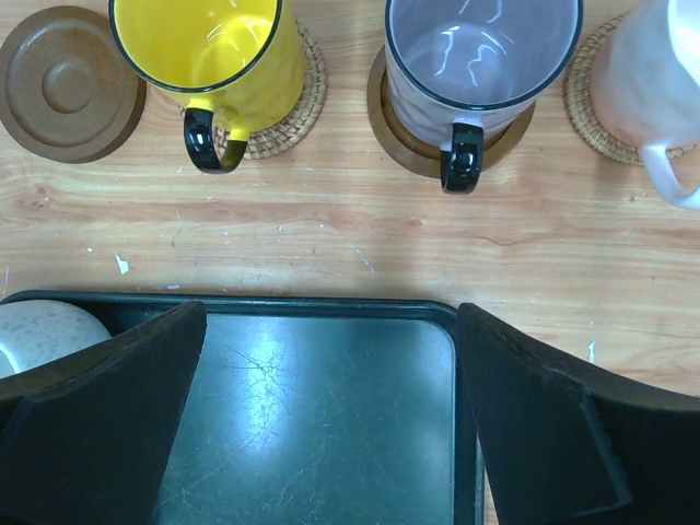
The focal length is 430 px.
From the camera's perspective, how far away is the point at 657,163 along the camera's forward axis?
9.44 inches

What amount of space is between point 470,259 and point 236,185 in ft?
0.56

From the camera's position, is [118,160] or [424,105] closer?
[424,105]

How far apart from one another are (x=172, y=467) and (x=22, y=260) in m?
0.19

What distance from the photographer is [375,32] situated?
0.29 meters

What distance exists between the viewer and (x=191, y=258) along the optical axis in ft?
0.99

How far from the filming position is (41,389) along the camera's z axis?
0.07 meters

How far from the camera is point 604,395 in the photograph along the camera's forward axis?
0.235 feet

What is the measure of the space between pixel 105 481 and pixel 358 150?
244 millimetres

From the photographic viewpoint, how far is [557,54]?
7.72 inches

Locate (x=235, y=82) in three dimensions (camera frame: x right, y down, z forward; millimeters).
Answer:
(-55, -87, 208)

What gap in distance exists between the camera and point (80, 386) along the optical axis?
81 mm

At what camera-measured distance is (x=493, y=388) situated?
0.378 feet

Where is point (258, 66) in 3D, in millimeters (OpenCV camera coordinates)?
(-44, -96, 209)

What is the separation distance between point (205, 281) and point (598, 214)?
0.27 m

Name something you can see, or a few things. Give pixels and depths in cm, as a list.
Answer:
- pink mug (652, 65): 20.0 cm
- yellow mug (207, 44): 28.2 cm
- lilac mug (480, 56): 26.0 cm

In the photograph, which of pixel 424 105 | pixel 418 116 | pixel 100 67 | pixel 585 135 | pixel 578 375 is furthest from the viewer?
pixel 100 67

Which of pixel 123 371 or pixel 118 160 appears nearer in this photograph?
pixel 123 371
